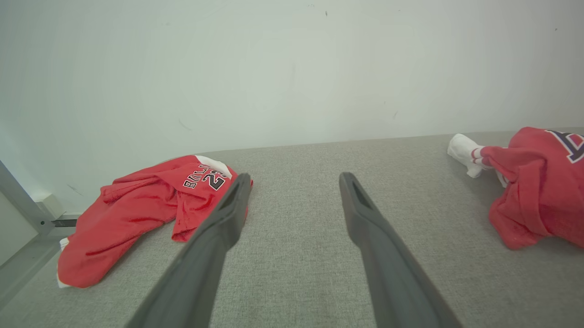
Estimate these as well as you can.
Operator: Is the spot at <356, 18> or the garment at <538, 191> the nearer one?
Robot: the garment at <538, 191>
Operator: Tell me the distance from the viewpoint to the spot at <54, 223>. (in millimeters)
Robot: approximately 745 mm
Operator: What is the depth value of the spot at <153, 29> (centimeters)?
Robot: approximately 50.2 cm
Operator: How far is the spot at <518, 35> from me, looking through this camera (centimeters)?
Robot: approximately 49.4 cm
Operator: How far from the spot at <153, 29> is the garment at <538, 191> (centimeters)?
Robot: approximately 72.9 cm
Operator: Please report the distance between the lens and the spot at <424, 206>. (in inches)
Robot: approximately 10.3 in
